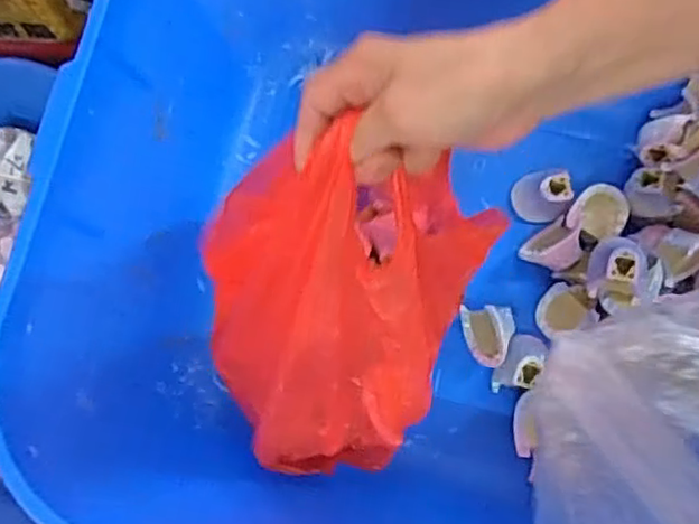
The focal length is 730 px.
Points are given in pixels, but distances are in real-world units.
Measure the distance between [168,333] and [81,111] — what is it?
20.0 centimetres

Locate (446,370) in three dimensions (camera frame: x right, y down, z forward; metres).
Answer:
(0.083, 0.093, 0.628)

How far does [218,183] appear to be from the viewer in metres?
0.644

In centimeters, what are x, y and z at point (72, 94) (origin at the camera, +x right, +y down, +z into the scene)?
(-18.8, -11.4, 49.7)

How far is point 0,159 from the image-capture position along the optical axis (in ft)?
3.323

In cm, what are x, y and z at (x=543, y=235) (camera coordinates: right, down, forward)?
(17.0, -2.3, 64.2)

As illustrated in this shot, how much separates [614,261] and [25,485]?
17.50 inches

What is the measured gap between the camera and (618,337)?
1.342 ft

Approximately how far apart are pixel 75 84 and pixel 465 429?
40.3 centimetres

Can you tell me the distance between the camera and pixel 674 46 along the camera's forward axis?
0.309m

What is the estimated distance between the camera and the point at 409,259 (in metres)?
0.399

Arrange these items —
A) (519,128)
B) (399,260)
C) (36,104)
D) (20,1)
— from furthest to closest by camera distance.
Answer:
(36,104) > (20,1) > (399,260) > (519,128)

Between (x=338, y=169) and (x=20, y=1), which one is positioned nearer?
(x=338, y=169)

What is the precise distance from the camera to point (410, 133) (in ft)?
1.070

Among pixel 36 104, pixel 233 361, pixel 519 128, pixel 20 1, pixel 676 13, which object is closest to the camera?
pixel 676 13

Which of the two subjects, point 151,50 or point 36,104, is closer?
point 151,50

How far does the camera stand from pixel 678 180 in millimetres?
602

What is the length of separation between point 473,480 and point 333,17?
413mm

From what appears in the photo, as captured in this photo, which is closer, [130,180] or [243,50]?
[130,180]

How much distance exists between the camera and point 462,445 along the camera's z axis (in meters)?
0.605

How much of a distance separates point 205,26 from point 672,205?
41.5 cm

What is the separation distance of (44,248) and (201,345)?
0.605 ft

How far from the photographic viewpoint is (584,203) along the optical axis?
637 millimetres
